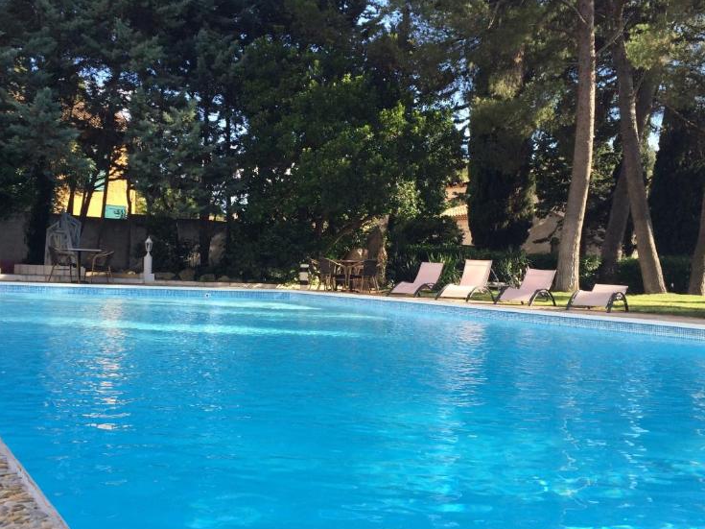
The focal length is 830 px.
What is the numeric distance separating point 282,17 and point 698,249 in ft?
42.0

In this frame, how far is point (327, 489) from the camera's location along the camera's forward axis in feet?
14.8

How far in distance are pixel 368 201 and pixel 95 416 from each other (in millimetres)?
15432

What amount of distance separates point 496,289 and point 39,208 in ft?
41.0

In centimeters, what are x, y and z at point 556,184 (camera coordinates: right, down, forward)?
(685, -266, 2832)

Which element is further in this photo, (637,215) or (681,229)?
(681,229)

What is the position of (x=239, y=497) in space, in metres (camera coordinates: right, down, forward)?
(-0.59, 1.22, 4.29)

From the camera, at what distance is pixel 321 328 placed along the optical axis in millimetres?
12523

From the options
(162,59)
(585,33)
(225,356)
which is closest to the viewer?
(225,356)

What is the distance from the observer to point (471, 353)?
10.2 metres

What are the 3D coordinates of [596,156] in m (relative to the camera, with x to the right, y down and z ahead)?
(8.17, -3.59, 28.37)

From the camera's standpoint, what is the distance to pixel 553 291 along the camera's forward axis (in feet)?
62.8

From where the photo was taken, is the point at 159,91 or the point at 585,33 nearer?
the point at 585,33

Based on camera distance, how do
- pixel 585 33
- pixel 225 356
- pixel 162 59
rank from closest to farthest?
1. pixel 225 356
2. pixel 585 33
3. pixel 162 59

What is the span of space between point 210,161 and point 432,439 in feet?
58.3

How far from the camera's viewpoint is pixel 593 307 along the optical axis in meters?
15.5

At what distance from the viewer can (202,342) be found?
411 inches

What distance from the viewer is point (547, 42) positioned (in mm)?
21173

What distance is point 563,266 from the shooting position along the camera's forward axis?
63.0 feet

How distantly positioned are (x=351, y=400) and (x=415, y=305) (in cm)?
960

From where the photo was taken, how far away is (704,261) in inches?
838

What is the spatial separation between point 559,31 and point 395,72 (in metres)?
4.46

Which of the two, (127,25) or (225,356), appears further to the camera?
(127,25)
